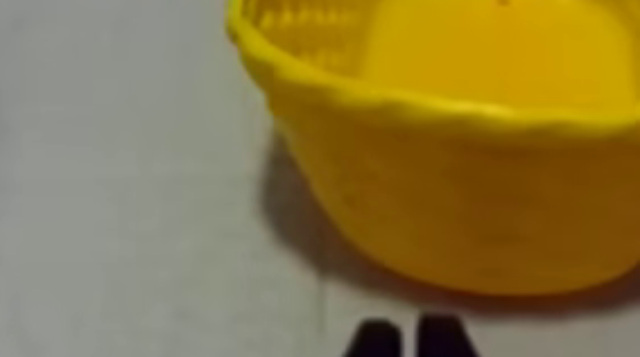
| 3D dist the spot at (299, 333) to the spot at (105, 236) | 9 centimetres. |
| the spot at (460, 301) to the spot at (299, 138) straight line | 9 centimetres. |
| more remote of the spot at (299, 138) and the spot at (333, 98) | The spot at (299, 138). |
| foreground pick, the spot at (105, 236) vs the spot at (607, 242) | The spot at (607, 242). |
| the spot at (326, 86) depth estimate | 24 centimetres. |
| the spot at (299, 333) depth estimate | 30 centimetres. |
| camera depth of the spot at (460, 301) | 31 centimetres. |
